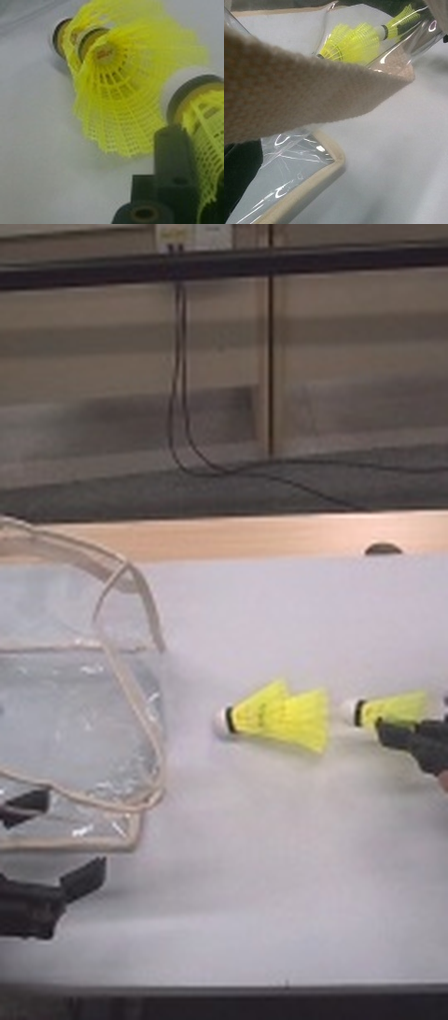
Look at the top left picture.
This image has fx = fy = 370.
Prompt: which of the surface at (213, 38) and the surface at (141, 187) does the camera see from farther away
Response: The surface at (213, 38)

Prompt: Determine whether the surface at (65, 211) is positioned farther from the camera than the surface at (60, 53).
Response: No

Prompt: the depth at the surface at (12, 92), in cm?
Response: Around 23.5cm

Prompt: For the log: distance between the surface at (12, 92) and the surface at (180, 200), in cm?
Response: Around 17.9cm

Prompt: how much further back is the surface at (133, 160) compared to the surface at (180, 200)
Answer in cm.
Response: Around 10.1cm

